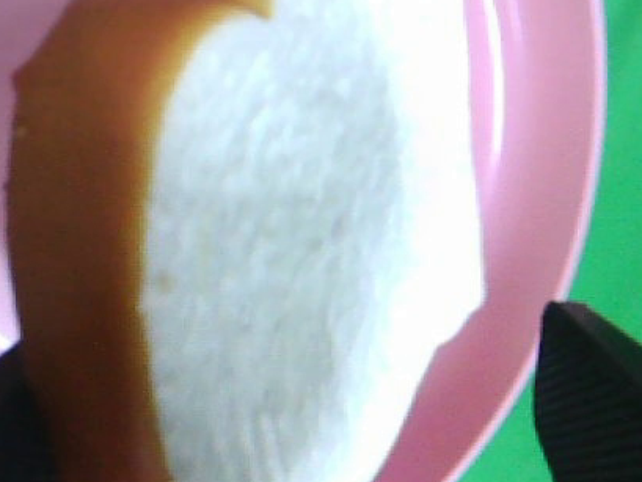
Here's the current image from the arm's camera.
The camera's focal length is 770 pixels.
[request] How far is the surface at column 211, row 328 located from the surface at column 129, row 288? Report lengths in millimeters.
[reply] Roughly 15 mm.
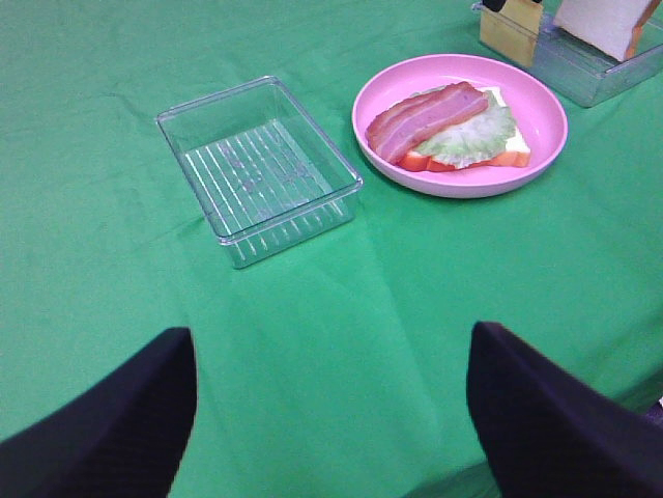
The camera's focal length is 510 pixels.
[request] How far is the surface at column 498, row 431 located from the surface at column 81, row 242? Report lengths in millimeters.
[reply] Roughly 448 mm.
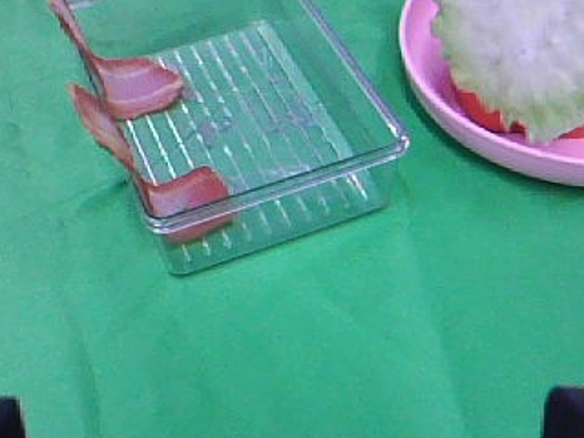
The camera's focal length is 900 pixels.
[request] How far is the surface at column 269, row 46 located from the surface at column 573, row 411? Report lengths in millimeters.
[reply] Roughly 468 mm.
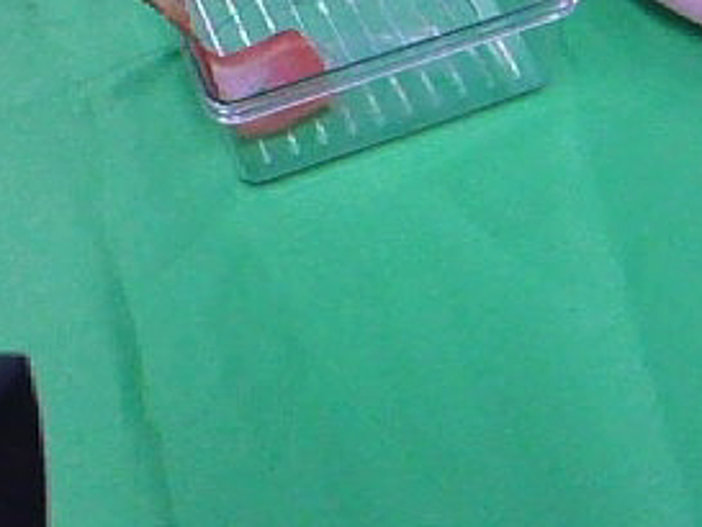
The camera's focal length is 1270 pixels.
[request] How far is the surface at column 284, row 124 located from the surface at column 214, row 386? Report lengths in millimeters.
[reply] Roughly 89 mm.
